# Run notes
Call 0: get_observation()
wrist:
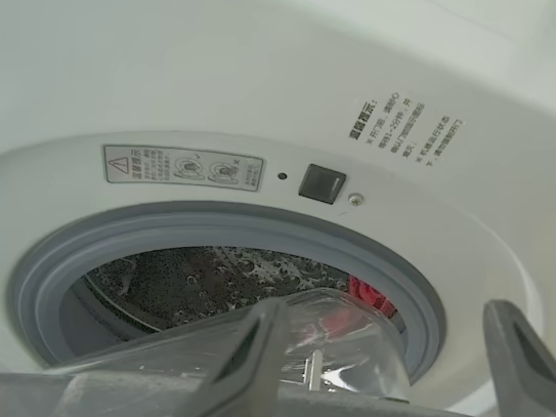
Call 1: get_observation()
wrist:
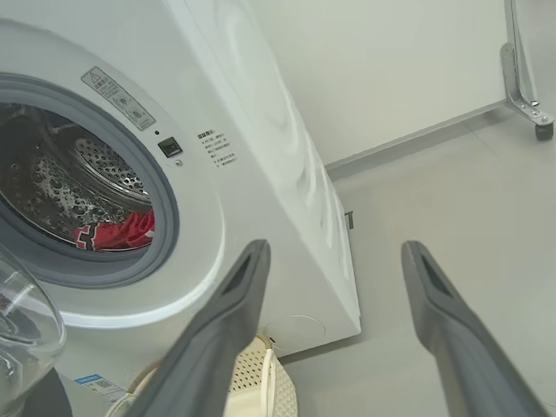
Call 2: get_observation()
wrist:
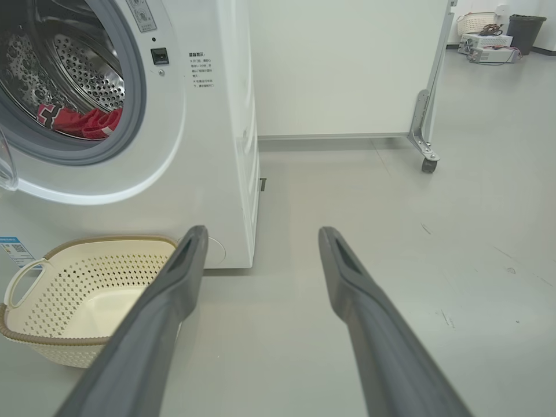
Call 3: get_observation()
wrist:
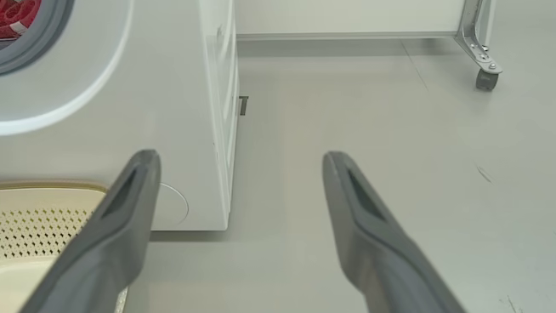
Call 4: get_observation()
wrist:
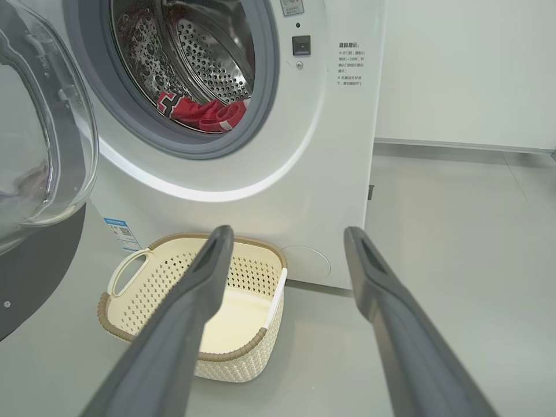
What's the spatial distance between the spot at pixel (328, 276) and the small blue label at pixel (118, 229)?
47 centimeters

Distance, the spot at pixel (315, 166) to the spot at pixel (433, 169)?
68 centimeters

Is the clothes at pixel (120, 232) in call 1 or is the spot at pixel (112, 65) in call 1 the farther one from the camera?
the clothes at pixel (120, 232) in call 1

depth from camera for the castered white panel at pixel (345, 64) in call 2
92 centimeters

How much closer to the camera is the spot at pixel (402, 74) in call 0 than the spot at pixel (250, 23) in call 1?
44 centimeters

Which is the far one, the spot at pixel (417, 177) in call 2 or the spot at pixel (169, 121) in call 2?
the spot at pixel (417, 177) in call 2

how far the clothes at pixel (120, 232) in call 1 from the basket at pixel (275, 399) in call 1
36 centimeters

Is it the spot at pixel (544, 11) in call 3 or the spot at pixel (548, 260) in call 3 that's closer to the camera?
the spot at pixel (548, 260) in call 3

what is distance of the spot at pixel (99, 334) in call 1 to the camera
58 centimeters

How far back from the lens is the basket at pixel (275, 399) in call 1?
44 centimeters

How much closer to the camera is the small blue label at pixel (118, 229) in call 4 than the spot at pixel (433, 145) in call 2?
49 centimeters

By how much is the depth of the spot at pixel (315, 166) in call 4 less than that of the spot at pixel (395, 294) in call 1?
22 centimeters

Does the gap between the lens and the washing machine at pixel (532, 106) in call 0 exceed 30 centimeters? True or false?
false

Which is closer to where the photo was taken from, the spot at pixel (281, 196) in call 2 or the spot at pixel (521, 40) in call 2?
the spot at pixel (281, 196) in call 2

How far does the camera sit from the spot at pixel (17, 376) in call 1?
32 centimeters

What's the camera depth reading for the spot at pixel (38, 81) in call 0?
23 centimeters

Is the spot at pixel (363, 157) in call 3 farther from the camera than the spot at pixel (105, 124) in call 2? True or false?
true

